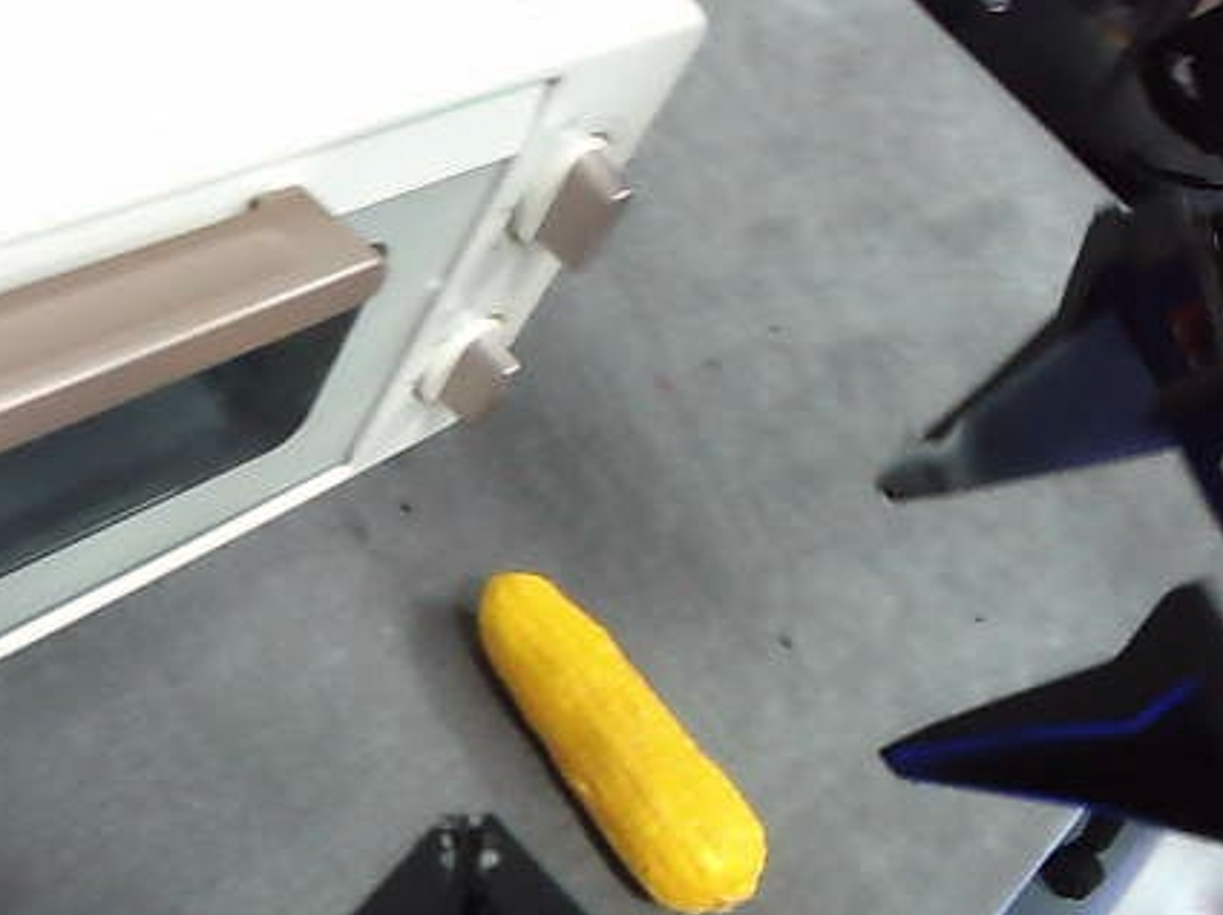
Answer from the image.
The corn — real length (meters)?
~0.138 meters
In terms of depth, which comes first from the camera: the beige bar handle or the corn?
The beige bar handle
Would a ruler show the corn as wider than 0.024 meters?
Yep
